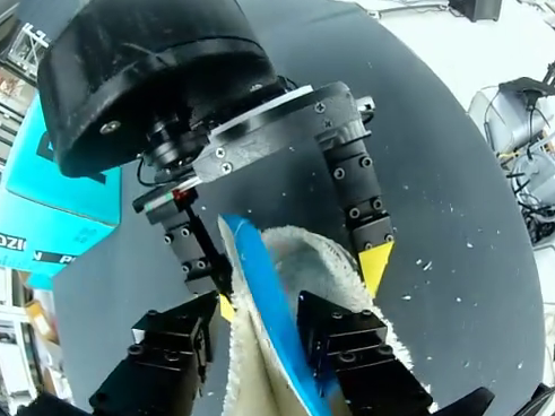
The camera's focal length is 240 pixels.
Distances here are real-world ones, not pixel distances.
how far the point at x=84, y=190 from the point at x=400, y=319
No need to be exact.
32 centimeters
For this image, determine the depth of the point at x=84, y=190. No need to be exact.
20 centimeters
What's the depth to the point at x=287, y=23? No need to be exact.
25 centimeters
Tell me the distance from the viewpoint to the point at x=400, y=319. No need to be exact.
13 centimeters
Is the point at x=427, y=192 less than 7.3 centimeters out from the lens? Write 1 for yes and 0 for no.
0
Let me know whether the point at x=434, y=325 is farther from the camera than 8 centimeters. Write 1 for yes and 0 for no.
1
